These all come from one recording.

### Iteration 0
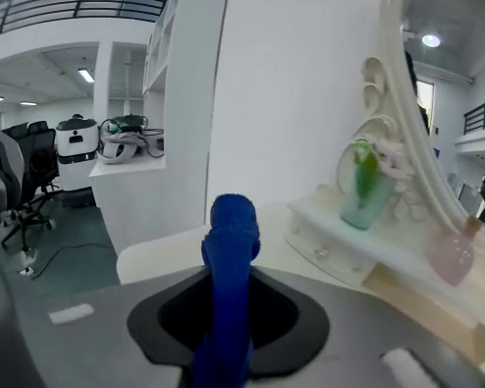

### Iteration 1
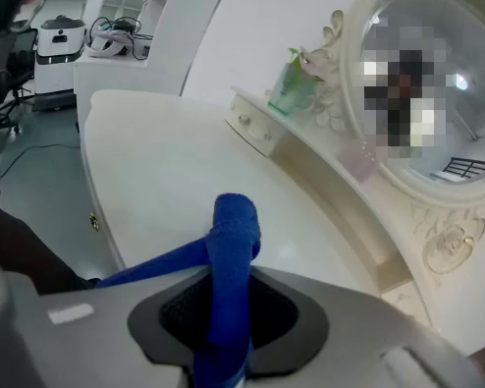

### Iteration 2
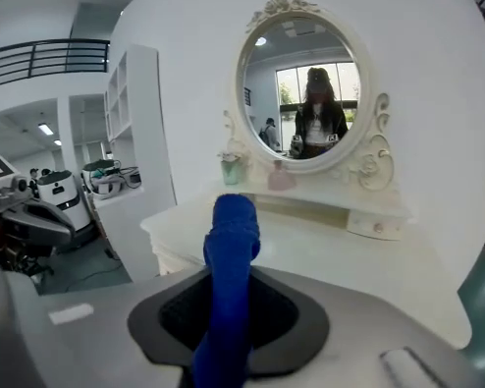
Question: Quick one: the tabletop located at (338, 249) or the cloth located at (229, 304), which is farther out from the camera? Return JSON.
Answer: {"result": "tabletop"}

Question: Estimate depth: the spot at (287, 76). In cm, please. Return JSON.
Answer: {"result_cm": 46.7}

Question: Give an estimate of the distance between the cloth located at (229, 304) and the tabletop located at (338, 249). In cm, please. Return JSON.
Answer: {"result_cm": 37.3}

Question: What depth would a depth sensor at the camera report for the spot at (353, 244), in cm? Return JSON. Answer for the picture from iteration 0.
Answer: {"result_cm": 19.0}

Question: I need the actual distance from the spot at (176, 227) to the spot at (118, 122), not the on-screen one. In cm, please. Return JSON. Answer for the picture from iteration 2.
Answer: {"result_cm": 149.9}

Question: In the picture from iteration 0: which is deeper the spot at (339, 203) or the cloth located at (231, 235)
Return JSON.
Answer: {"result": "spot at (339, 203)"}

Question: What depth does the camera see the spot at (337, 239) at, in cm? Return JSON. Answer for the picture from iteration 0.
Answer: {"result_cm": 21.4}

